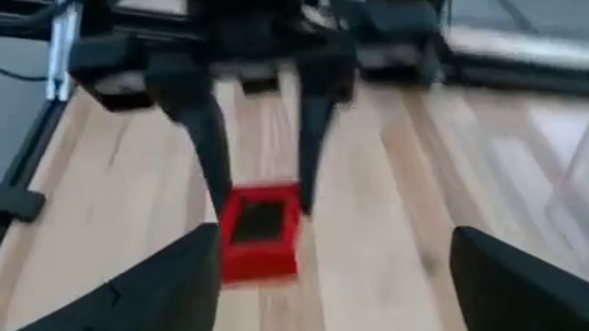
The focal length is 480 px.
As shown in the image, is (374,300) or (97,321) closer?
(97,321)

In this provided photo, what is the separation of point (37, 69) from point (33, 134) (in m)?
0.16

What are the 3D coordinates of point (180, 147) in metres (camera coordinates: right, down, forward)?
(-0.108, -0.017, 0.456)

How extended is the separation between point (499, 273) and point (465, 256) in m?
0.01

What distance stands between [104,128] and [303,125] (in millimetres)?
296

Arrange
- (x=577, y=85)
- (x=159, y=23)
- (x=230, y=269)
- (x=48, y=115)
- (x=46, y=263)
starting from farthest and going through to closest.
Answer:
1. (x=577, y=85)
2. (x=159, y=23)
3. (x=48, y=115)
4. (x=46, y=263)
5. (x=230, y=269)

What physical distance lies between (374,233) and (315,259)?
0.205 feet

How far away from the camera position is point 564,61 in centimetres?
71.5

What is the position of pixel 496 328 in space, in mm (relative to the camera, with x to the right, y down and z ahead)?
(37, 30, 87)

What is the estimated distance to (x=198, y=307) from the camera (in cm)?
8.8

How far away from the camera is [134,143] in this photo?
1.479 ft

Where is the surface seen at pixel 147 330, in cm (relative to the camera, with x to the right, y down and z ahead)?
(-2.0, 2.2, 6.6)

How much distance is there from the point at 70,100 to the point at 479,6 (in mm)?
3196

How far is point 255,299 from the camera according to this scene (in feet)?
1.14

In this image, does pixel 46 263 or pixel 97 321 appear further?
pixel 46 263

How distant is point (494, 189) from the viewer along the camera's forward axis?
488 mm

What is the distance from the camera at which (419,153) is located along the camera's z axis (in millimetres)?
512

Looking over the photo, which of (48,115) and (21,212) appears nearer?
(21,212)

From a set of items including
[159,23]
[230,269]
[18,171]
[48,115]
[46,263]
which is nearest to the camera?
[230,269]

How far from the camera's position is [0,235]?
350mm

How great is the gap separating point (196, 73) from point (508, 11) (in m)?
3.40

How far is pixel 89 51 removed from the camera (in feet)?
0.77

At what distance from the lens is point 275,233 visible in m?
0.20
